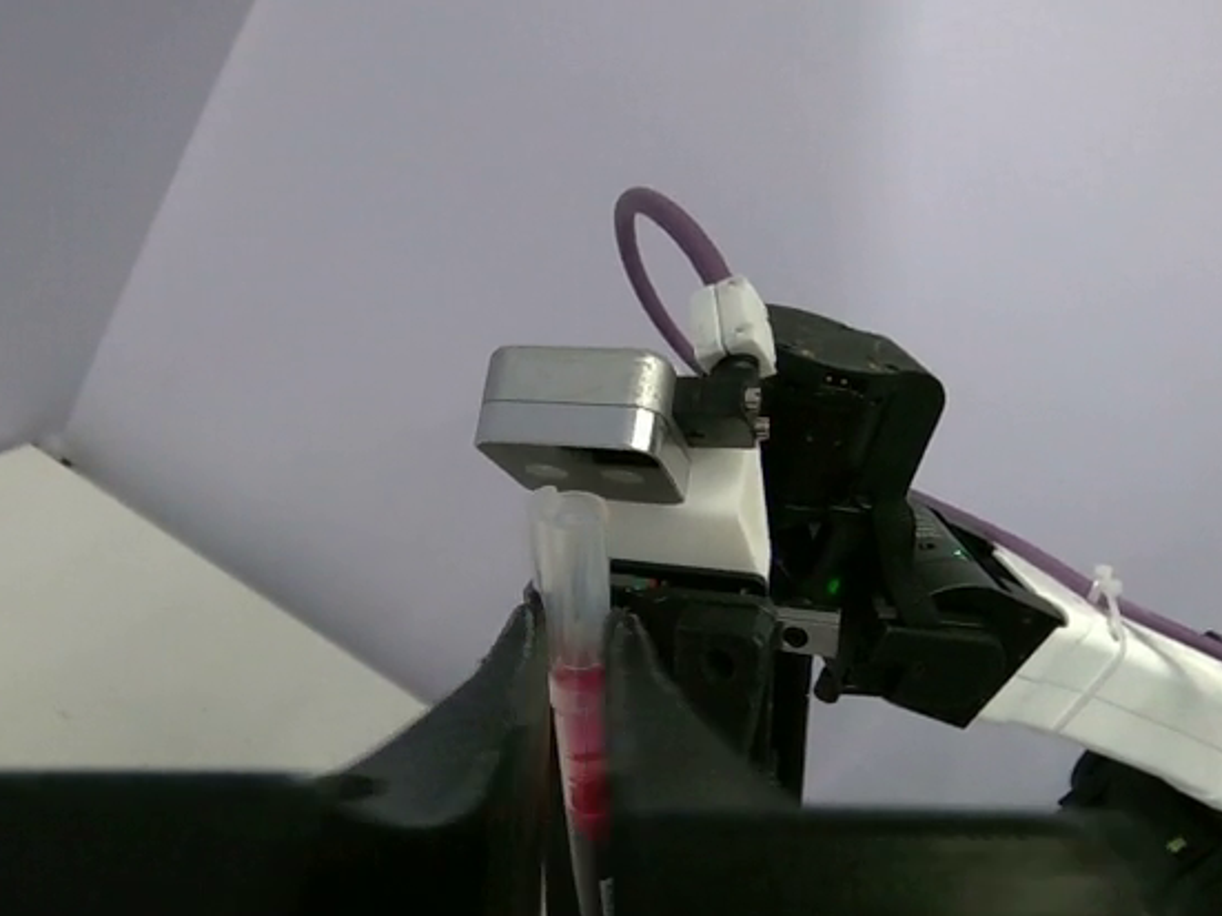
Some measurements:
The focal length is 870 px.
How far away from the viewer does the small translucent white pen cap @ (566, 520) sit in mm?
about 132 mm
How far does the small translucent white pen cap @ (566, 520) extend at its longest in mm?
about 27 mm
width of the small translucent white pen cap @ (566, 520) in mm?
about 11 mm
